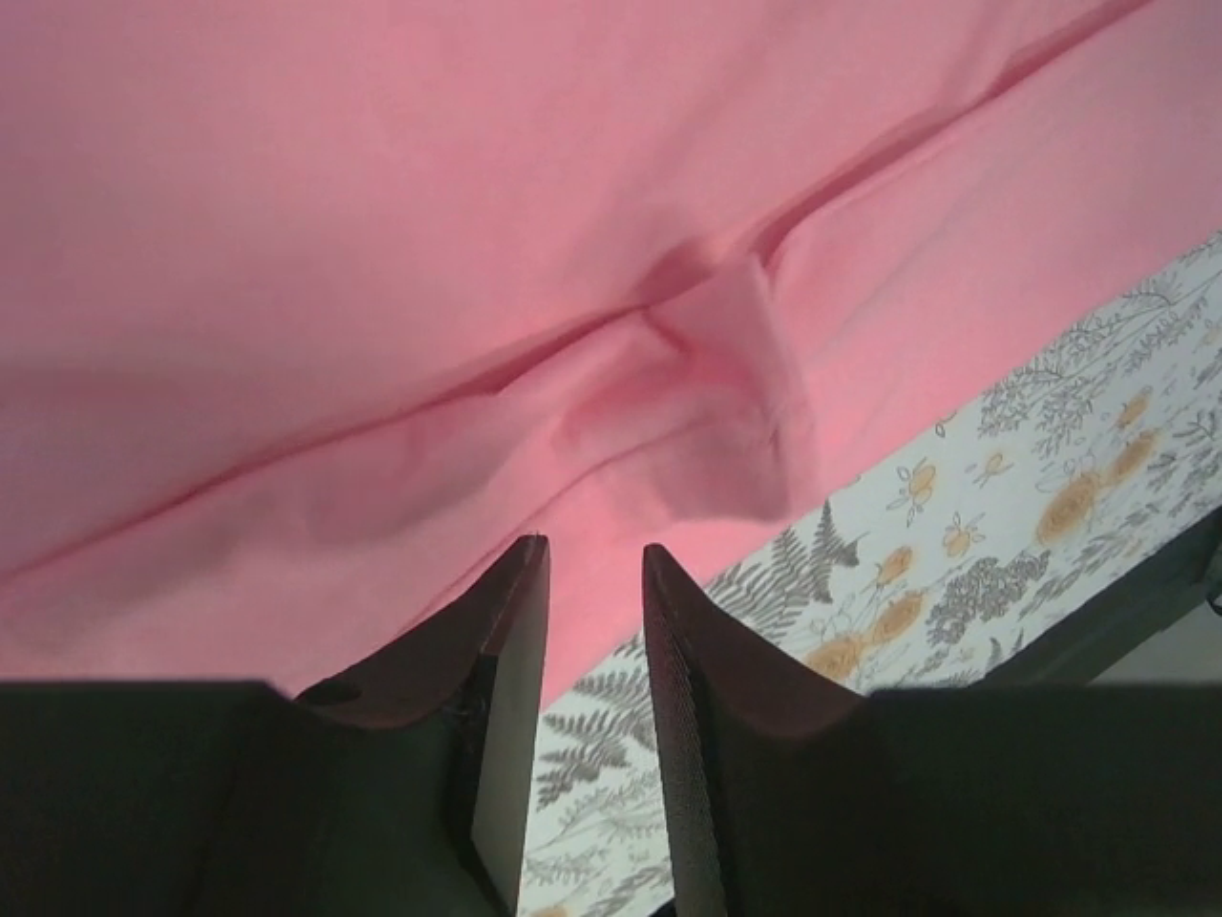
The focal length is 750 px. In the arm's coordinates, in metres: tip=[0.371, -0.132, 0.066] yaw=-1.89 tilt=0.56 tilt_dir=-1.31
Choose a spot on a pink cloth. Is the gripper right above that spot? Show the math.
Pink cloth: at (384, 287)
Going straight down, the gripper lands at: (519, 467)
Gap right in the picture ≈ -0.023 m
Gap up in the picture ≈ 0.045 m
Picture right, in the arm's axes = (cos(yaw), sin(yaw)) = (cos(-1.89), sin(-1.89)) = (-0.314, -0.949)
Picture up, in the arm's axes = (-sin(yaw), cos(yaw)) = (0.949, -0.314)
Move = gap right × picture right + gap up × picture up = -0.023 × (-0.314, -0.949) + 0.045 × (0.949, -0.314) = (0.050, 0.008) m
Target = tip + move = (0.371, -0.132) + (0.050, 0.008) = (0.421, -0.124) m
Length of the move = √(0.050² + 0.008²) = 0.051 m
Lined up (within 0.02 m)? 0.051 ≥ 0.02, so no
